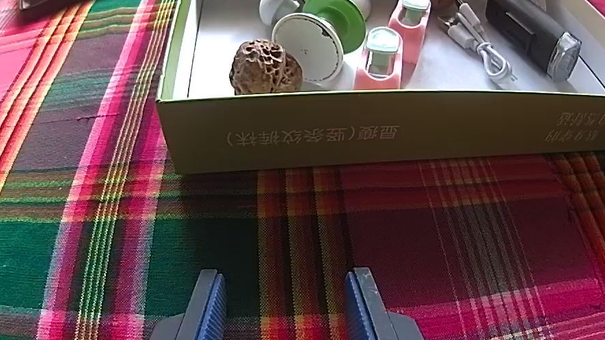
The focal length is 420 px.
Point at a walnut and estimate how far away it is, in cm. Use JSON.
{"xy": [262, 67], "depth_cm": 15.2}
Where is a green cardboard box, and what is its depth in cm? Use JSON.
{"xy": [448, 110], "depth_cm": 13.5}
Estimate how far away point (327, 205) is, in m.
0.147
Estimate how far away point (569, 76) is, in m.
0.193
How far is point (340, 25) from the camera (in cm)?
18.2
